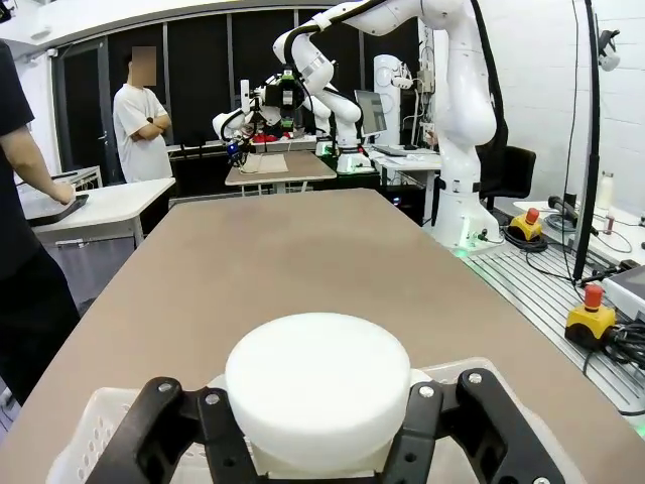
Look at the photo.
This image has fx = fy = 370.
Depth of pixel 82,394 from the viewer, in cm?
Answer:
about 30.0cm
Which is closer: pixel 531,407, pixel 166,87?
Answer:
pixel 531,407
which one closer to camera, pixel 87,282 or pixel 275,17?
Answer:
pixel 87,282
